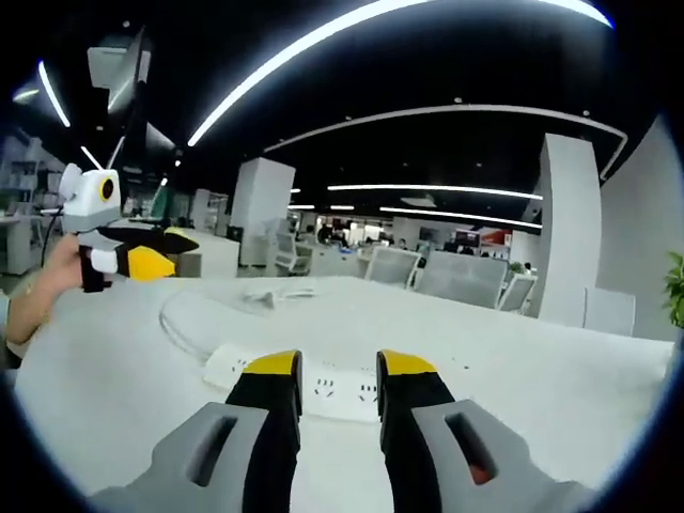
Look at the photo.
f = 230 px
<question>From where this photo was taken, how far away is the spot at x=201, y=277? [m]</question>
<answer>1.85</answer>
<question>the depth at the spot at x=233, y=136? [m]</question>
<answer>3.75</answer>
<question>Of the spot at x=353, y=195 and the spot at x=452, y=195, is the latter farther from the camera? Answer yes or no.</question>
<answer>no</answer>
